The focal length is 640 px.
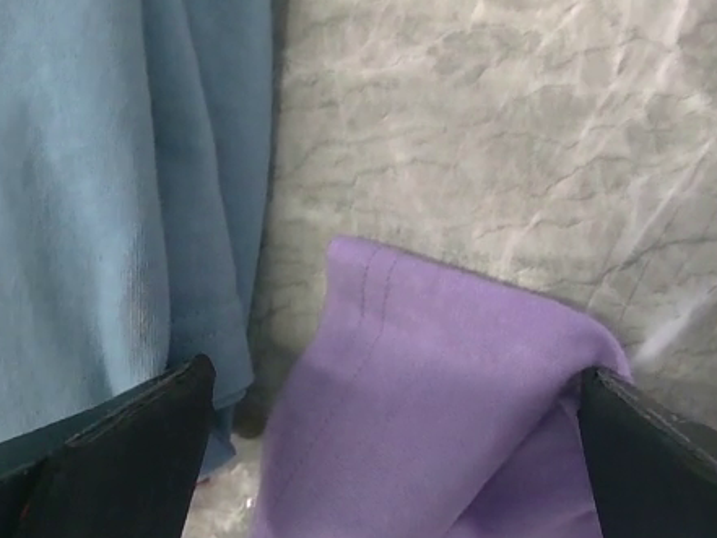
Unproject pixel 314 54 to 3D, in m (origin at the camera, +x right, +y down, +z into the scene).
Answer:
(-0.012, -0.059, 0.180)

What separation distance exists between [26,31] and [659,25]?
0.137 m

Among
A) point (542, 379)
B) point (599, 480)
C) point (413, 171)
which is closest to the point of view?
point (599, 480)

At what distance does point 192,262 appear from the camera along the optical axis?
15.5 cm

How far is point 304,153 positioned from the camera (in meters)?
0.179

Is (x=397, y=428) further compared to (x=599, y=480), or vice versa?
(x=397, y=428)

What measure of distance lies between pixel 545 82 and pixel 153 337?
110mm

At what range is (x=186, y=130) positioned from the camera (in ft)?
0.510

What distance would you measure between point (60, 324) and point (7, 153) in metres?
0.035

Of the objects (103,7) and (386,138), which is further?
(386,138)

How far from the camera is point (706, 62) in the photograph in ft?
0.474

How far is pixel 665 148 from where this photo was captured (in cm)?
14.6

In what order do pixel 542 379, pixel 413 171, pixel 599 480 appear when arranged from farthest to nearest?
pixel 413 171
pixel 542 379
pixel 599 480

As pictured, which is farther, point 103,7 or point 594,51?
point 594,51

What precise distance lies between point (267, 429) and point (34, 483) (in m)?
0.096

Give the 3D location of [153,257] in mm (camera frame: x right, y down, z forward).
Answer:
(-42, -2, 137)

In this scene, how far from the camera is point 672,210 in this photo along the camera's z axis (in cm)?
14.5

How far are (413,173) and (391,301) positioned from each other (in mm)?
34

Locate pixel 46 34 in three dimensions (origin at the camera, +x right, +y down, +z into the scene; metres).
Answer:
(-0.060, -0.045, 0.131)

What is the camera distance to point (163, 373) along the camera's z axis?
0.451ft

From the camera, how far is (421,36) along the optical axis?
169 millimetres

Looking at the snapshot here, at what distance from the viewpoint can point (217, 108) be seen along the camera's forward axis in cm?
16.5

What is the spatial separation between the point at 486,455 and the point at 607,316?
1.76 inches
